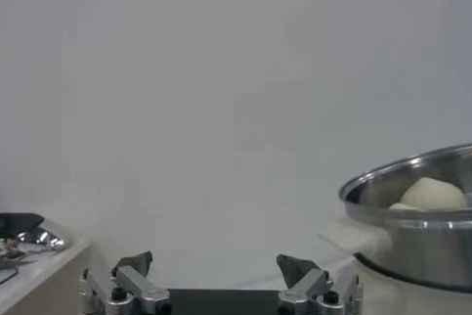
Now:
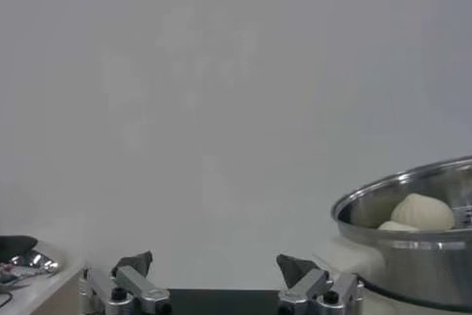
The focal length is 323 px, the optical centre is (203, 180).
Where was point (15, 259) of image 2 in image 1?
[21, 236]
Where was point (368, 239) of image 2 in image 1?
[376, 219]
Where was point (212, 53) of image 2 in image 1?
[222, 31]
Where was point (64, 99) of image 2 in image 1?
[71, 77]
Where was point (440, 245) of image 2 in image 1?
[450, 224]
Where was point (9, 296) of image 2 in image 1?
[15, 271]
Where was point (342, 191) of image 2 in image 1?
[351, 176]
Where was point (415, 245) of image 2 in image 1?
[425, 224]
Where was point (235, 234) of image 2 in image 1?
[240, 217]
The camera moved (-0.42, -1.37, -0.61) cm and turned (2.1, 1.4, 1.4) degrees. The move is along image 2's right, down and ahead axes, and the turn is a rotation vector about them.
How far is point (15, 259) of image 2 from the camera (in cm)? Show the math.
In image 1: (21, 236)
Lens distortion: small
With the camera's turn undone = (21, 236) rotated by (-2.1, -1.4, -1.4) degrees = (11, 254)
Shift in y = 254 - 259 = -5 px, too small to triangulate
Estimated depth ≈ 63.6 cm
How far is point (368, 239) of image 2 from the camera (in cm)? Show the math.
In image 1: (376, 219)
Lens distortion: small
With the camera's turn undone = (376, 219) rotated by (-2.1, -1.4, -1.4) degrees = (368, 226)
Shift in y = 226 - 239 = -13 px
Pixels from centre = 226 - 180 = 46 px
Depth = (focal length · move down - pixels from centre · move ahead) / shift = (323 · (-1.37) - 46 · (-0.61)) / (-13) = (-442.51 - (-28.06)) / (-13) = -414.45 / (-13) = 31.9 cm
